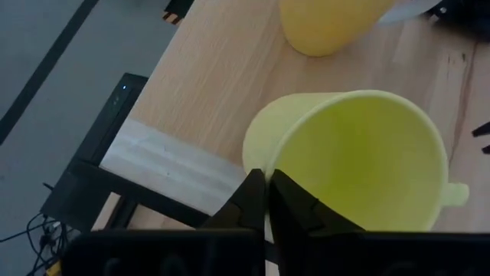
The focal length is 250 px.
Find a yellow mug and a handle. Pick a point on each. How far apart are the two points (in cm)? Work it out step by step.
Yellow mug: at (353, 142), depth ≈ 15.0 cm
Handle: at (456, 190), depth ≈ 12.1 cm
Difference in the image plane ≈ 4.5 cm
Depth difference = 15.0 − 12.1 = 2.9 cm
Distance = √(difference in the image plane² + depth difference²) = √(4.5² + 2.9²) = 5.4 cm
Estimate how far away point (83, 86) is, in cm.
119.1
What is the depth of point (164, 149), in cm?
19.9
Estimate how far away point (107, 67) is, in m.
1.216
